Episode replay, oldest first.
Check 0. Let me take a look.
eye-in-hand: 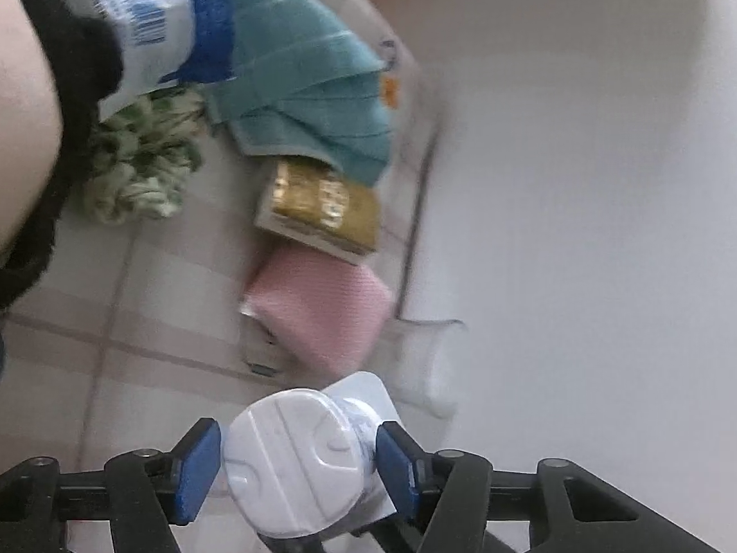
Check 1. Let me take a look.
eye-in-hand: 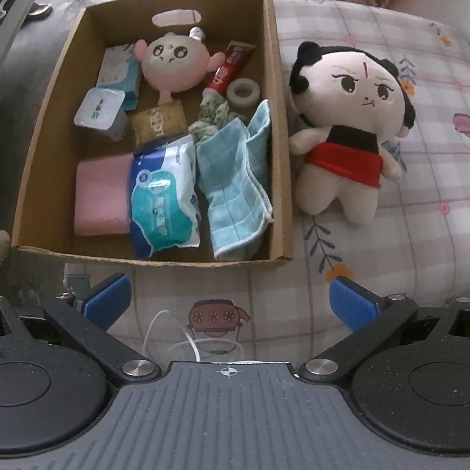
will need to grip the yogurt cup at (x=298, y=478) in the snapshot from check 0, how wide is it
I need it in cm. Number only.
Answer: 3.9
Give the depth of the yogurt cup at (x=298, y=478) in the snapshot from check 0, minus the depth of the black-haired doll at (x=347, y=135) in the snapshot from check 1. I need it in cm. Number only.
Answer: -19.4
